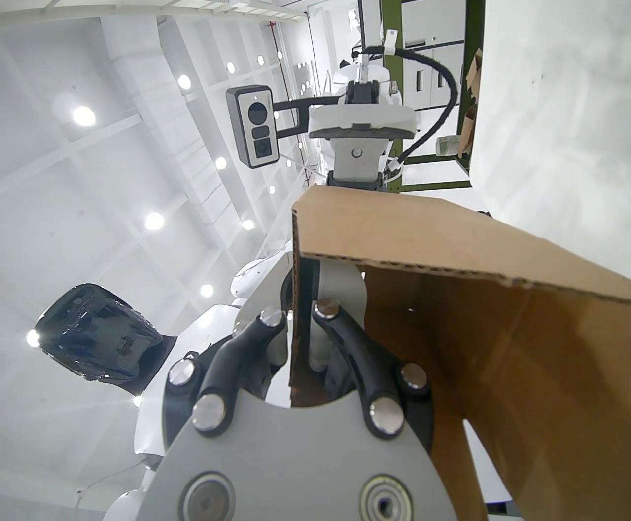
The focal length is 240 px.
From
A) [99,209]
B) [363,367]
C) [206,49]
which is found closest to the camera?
[363,367]

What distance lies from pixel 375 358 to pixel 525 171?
0.39 metres

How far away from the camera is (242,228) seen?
15.738 ft

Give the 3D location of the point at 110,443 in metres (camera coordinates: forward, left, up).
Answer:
(2.635, 2.528, -2.477)

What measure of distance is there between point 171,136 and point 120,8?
64.35 inches

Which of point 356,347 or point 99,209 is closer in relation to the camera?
point 356,347

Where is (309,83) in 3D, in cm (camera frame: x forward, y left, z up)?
(565.0, 5.2, 399.7)

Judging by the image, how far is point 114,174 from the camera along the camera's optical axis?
3012mm

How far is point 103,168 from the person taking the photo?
9.551 feet

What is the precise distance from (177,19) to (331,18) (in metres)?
3.00

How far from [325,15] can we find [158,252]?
5645 mm

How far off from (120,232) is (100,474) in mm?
3046

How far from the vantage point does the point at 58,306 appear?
40.7 centimetres

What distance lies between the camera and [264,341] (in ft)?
0.26

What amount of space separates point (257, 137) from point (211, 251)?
444.1 centimetres

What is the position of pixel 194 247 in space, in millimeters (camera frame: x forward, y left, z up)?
(3999, 1997, -10)

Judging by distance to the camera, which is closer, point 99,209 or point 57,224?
point 57,224

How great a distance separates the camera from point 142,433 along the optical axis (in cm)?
34.9

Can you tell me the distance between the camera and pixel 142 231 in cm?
328.8

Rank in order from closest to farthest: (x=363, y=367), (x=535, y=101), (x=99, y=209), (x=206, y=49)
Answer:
1. (x=363, y=367)
2. (x=535, y=101)
3. (x=99, y=209)
4. (x=206, y=49)

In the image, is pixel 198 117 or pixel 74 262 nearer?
pixel 74 262

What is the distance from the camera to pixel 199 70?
378.4 centimetres

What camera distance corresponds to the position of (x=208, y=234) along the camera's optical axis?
4259mm
